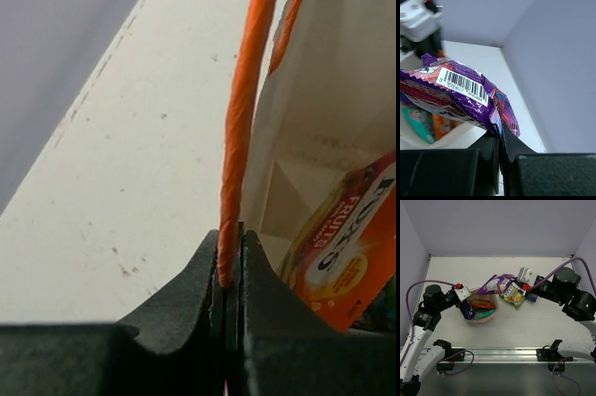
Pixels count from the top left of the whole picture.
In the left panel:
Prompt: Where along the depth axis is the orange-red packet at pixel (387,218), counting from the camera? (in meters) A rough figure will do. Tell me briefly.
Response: The distance from the camera to the orange-red packet at pixel (387,218) is 0.25 m.

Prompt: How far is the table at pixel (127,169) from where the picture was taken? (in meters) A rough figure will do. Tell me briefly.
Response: The table at pixel (127,169) sits 0.56 m from the camera.

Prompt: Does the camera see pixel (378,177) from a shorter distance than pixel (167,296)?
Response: nope

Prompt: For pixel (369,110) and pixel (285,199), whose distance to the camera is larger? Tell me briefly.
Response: Ranking pixel (369,110) and pixel (285,199) by depth, the farther comes out as pixel (285,199).

